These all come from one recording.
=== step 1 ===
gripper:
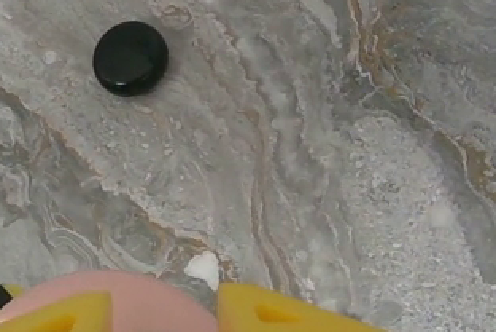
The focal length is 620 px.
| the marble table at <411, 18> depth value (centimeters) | 35.3 |
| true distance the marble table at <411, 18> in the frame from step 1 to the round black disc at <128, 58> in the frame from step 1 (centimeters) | 16.8 |
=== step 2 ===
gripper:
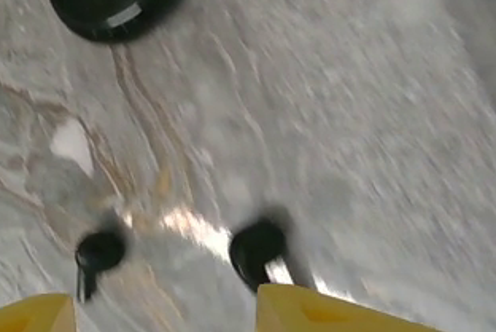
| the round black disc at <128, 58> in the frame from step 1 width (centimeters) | 4.8 |
